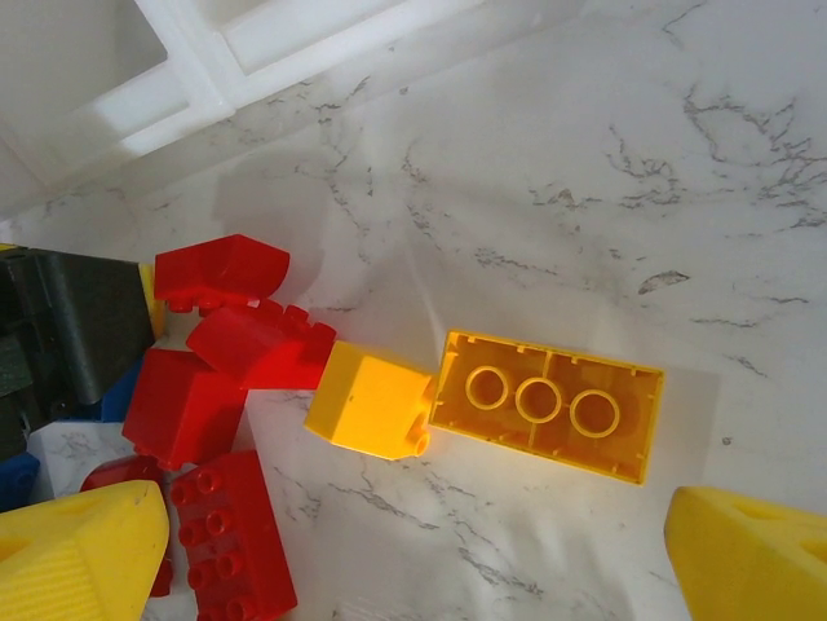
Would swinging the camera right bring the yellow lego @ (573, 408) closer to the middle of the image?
yes
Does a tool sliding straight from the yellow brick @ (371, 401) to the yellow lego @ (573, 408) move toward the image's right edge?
yes
